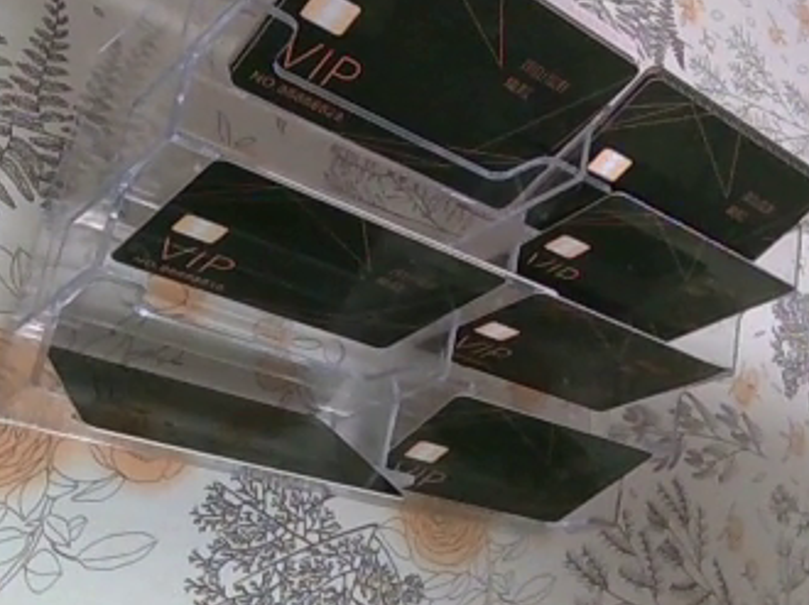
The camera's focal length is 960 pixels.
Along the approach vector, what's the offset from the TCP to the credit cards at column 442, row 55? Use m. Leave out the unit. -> 0.144
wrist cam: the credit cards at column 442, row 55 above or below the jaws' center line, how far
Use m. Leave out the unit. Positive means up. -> +0.006
